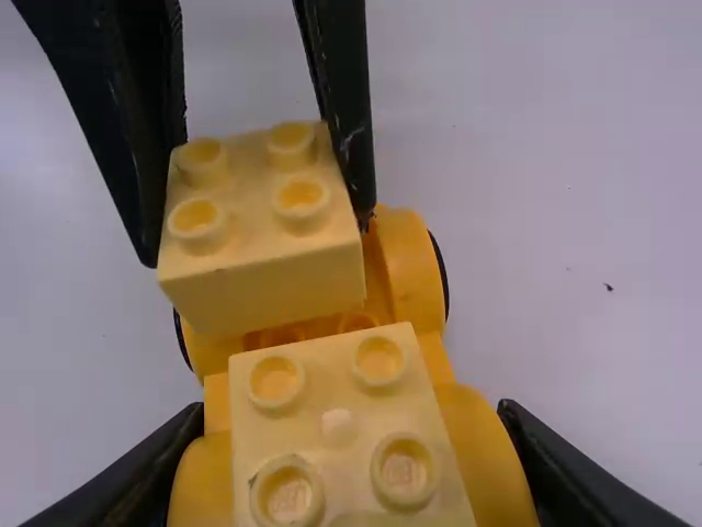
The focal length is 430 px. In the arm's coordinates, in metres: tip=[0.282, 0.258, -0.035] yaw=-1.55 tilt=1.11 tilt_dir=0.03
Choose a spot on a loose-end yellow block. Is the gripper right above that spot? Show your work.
Loose-end yellow block: pixel (257, 236)
Going straight down, the gripper lands at: (355, 426)
Offset right in the image ≈ -0.015 m
Offset up in the image ≈ 0.015 m
Image right, in the arm's axes = (cos(yaw), sin(yaw)) = (cos(-1.55), sin(-1.55)) = (0.021, -1.000)
Image up, in the arm's axes = (-sin(yaw), cos(yaw)) = (1.000, 0.021)
Move = offset right · image right + offset up · image up = -0.015 · (0.021, -1.000) + 0.015 · (1.000, 0.021) = (0.015, 0.015) m
Goal = tip + move = (0.282, 0.258) + (0.015, 0.015) = (0.297, 0.273) m
Distance to move = √(0.015² + 0.015²) = 0.021 m
Lined up (within 0.02 m)? 0.021 ≥ 0.02, so no
